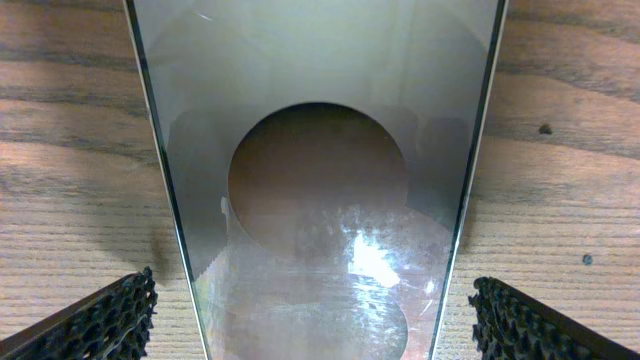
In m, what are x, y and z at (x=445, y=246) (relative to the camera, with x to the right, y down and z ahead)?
(0.039, 0.021, 0.102)

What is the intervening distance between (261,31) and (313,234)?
56mm

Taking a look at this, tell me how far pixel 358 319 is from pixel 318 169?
57mm

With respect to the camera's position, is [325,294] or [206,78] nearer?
[206,78]

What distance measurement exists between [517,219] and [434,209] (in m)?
0.03

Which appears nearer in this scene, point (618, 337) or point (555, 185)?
point (555, 185)

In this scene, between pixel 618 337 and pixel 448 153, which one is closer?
pixel 448 153

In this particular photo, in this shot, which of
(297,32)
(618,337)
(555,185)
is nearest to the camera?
(297,32)

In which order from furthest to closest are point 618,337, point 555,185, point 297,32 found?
point 618,337, point 555,185, point 297,32

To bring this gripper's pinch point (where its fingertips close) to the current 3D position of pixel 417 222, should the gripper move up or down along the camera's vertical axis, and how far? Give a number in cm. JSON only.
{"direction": "up", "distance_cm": 2.1}

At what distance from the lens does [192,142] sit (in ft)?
0.28

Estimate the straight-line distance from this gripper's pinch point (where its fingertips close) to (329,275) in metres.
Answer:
0.009

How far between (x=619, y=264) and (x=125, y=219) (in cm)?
16.3

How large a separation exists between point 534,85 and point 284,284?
0.301 ft

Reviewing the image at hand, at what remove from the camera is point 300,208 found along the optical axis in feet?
0.31

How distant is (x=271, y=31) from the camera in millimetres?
75

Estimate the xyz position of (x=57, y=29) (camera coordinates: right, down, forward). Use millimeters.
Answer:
(-62, -35, 75)

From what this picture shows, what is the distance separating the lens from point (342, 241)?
9.8cm

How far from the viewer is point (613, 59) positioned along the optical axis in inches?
3.25

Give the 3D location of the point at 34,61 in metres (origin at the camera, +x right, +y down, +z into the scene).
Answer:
(-0.069, -0.029, 0.078)

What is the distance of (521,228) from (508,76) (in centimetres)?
4.9

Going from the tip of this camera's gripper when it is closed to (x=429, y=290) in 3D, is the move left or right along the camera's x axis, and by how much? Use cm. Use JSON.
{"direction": "right", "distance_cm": 3.7}

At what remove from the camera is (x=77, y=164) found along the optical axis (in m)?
0.09

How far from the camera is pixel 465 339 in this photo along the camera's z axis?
0.12 meters

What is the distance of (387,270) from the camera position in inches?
4.08

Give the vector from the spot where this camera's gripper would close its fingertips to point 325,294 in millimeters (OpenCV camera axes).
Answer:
(2, 4, 11)

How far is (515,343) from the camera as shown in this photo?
3.18 inches
